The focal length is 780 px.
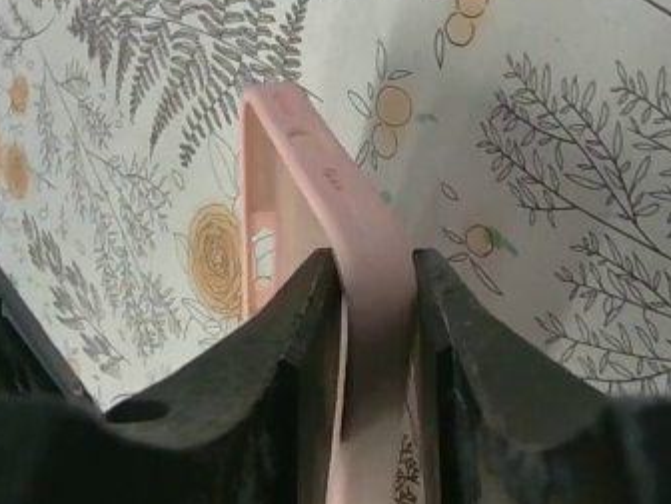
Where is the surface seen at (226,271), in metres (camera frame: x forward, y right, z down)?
(0.274, -0.037, 0.006)

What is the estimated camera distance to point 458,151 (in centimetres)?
19.2

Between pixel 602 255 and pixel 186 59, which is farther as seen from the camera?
pixel 186 59

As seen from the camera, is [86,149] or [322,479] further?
[86,149]

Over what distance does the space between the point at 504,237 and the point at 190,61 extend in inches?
5.48

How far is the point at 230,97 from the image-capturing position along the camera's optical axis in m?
0.257

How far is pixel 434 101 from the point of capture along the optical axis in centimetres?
19.5

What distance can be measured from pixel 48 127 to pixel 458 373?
31.4cm

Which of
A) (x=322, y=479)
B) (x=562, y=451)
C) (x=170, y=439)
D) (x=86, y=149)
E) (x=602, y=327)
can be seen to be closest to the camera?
(x=562, y=451)

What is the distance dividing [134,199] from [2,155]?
13.3 centimetres

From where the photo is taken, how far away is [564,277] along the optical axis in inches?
6.92

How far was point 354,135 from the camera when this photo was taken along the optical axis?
0.714 feet

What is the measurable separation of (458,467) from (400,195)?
11.9 centimetres

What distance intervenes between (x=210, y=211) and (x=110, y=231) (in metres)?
0.075

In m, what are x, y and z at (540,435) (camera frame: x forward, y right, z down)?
(0.066, 0.017, 0.015)

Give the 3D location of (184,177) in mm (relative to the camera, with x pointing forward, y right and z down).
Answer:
(284, -54, -27)

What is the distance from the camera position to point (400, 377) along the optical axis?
136mm

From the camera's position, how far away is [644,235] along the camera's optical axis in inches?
6.30

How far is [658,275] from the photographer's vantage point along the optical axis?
0.159 m

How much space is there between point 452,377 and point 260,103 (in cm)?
9.3

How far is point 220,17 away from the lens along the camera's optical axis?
0.834 ft

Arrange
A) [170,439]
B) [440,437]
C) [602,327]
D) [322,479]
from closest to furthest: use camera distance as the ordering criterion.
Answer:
1. [170,439]
2. [440,437]
3. [322,479]
4. [602,327]

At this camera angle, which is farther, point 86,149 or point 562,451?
point 86,149
